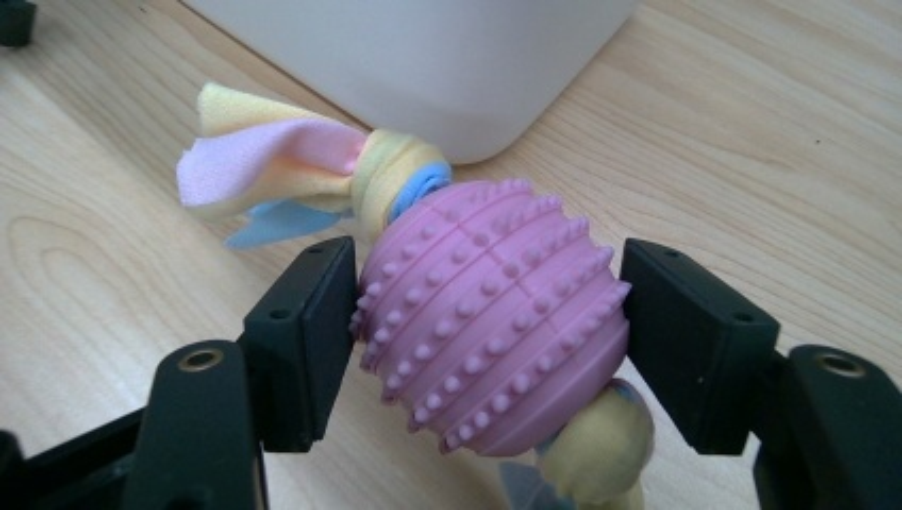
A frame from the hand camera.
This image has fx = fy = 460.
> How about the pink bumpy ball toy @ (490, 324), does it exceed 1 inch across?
Yes.
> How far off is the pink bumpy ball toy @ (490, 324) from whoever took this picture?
Approx. 7.9 centimeters.
